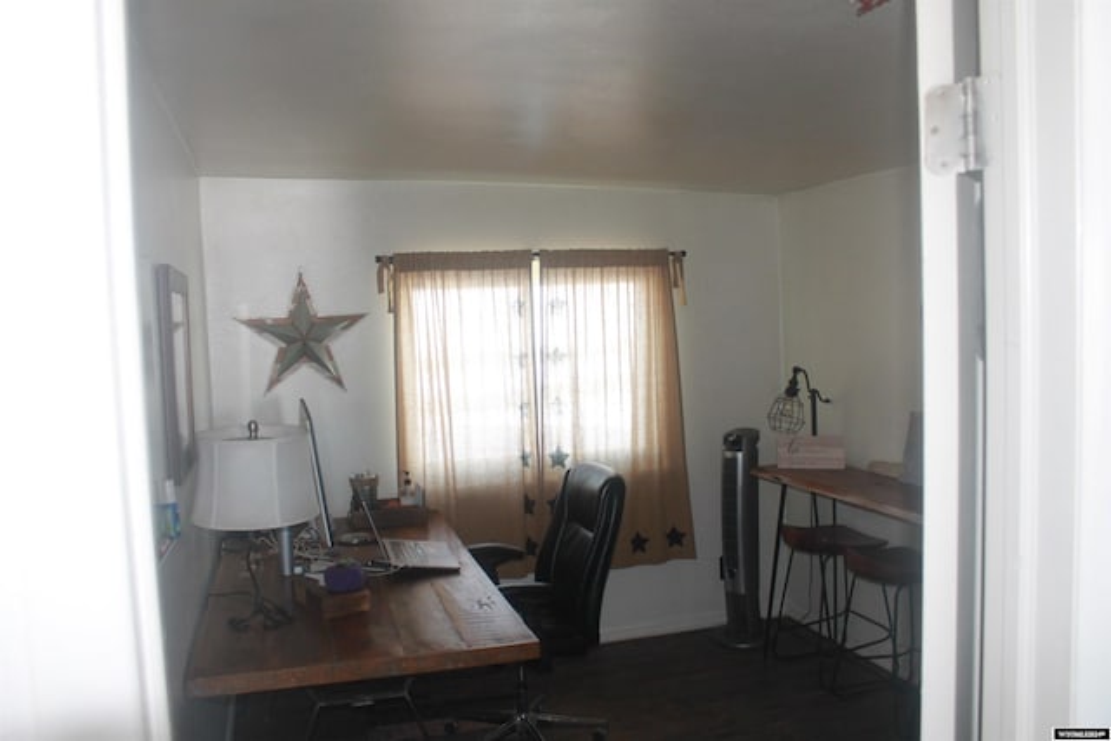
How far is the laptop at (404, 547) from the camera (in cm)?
297.5
